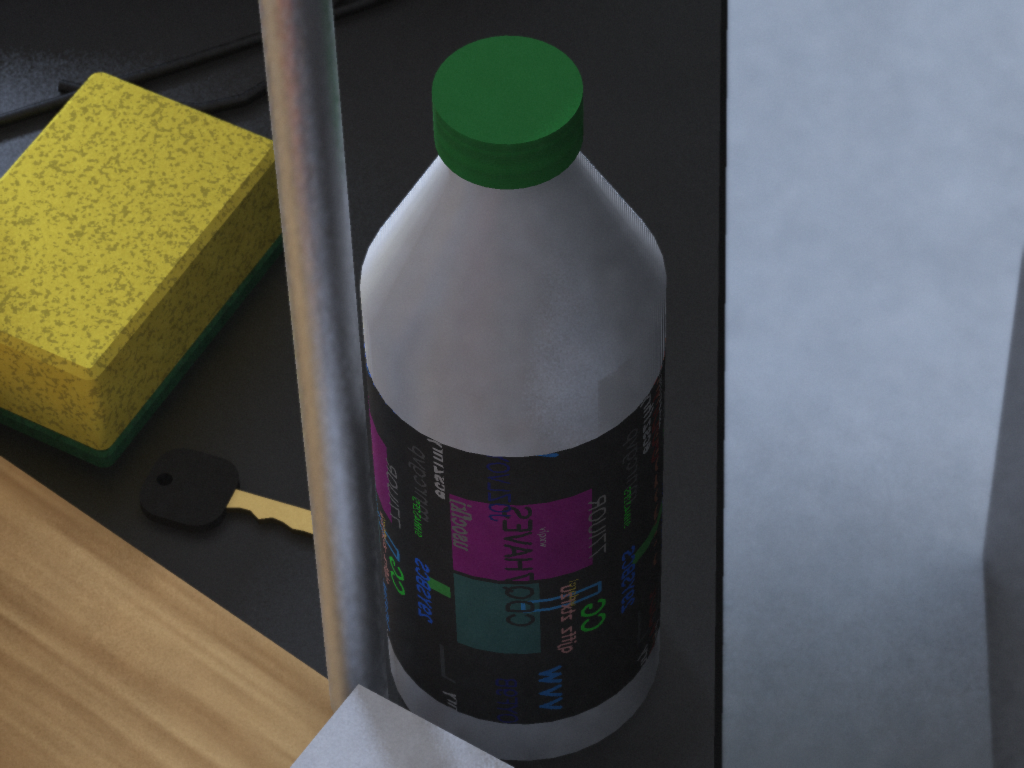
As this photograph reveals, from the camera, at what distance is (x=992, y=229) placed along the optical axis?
2.018 metres

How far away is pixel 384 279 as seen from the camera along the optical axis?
0.753 metres

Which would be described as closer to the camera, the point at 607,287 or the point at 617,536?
the point at 607,287

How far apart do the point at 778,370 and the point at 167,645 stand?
1131mm

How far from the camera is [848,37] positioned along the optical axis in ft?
6.943

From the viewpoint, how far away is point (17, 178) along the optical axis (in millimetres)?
916

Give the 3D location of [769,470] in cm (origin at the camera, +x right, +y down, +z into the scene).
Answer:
(13.5, 4.6, 191.2)

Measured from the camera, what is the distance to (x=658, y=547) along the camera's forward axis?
32.36 inches

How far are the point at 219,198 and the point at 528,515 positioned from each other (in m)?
0.174

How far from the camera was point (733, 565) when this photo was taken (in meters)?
1.873

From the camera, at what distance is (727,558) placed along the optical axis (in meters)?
1.876

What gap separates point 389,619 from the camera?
84.1cm

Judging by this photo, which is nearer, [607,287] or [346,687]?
[607,287]

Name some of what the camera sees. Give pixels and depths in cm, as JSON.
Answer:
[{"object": "sponge", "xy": [124, 260], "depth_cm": 89.8}]

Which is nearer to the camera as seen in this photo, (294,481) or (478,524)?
(478,524)

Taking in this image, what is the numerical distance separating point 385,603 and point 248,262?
5.00 inches

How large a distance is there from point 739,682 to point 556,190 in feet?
3.669

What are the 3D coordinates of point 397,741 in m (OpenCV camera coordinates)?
(-0.025, 0.077, 0.785)
